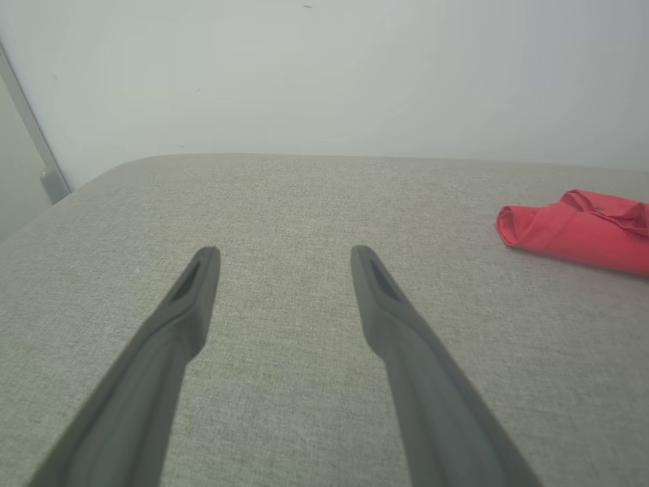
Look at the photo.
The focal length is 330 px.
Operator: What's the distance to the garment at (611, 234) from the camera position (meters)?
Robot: I'd say 0.229 m.
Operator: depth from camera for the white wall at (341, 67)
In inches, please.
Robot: Around 21.1 in.
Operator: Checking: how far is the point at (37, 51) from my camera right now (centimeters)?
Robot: It's 56.3 cm away.
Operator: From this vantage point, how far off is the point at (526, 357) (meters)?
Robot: Somewhere near 0.192 m.
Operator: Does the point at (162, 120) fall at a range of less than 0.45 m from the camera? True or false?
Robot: false
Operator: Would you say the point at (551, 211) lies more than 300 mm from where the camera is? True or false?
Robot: false
